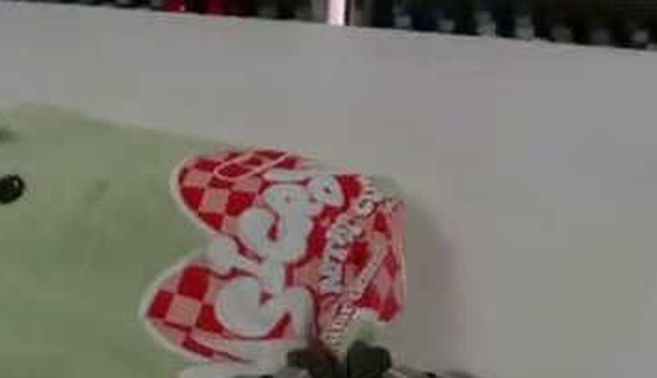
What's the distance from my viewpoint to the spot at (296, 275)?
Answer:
about 0.233 metres
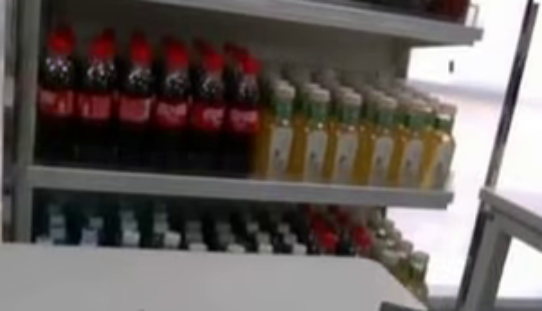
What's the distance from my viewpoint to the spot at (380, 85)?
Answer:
about 1.363 metres
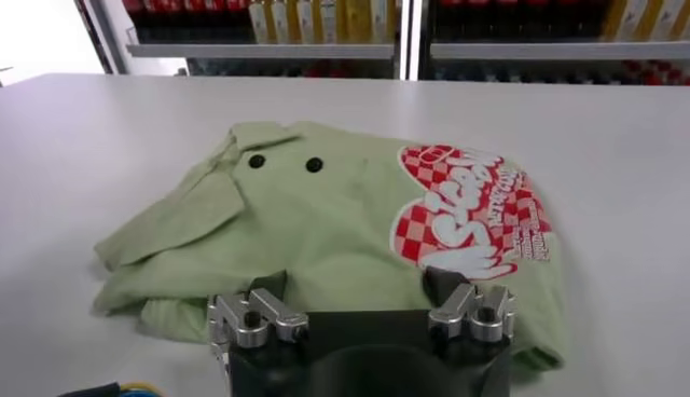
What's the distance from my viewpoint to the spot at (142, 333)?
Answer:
about 0.219 metres
